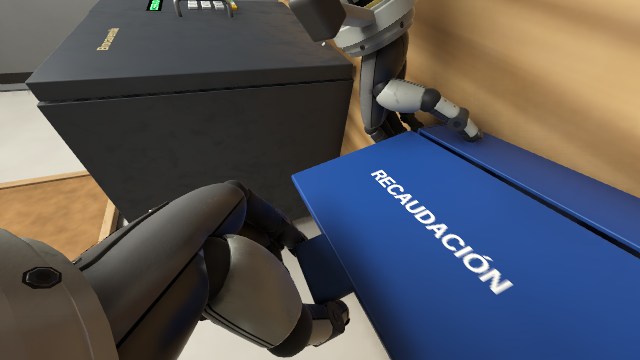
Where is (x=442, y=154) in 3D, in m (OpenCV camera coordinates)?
(0.095, -0.020, 0.192)

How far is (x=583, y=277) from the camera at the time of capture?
0.11 meters

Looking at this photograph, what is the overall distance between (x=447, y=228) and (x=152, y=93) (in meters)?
0.38

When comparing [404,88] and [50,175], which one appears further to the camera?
[50,175]

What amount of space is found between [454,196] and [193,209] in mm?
148

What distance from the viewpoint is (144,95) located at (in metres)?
0.32

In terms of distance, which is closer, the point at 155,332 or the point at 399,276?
the point at 155,332

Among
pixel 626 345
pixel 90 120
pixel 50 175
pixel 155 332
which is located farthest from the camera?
pixel 50 175

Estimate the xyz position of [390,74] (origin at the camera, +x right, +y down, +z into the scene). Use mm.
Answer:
(57, -86, 200)

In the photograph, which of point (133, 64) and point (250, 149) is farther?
point (250, 149)

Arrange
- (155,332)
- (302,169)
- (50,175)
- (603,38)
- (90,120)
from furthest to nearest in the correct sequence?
(50,175) > (302,169) > (90,120) > (603,38) > (155,332)

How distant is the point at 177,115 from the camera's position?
13.91 inches

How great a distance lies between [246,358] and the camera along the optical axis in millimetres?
468

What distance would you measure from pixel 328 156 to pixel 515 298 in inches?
17.16

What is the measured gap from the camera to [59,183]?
2.300 ft

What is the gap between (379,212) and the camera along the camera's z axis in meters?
0.16

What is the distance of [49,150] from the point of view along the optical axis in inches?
31.86

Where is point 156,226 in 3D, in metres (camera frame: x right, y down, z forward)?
(-0.043, 0.012, 0.066)

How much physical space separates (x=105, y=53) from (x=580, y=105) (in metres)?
0.52

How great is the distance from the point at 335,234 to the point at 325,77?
1.047 ft

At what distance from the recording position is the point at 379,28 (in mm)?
170

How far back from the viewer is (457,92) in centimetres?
24.5

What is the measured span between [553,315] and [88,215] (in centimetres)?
87.6
